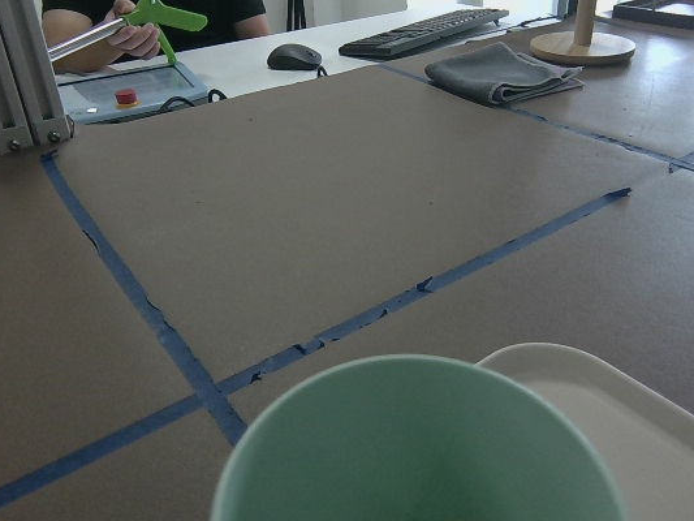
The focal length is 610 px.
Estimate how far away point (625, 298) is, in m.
0.328
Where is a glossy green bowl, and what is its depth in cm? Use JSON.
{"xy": [469, 456], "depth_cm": 17.8}
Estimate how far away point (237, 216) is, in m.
0.428
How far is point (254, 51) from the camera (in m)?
1.284
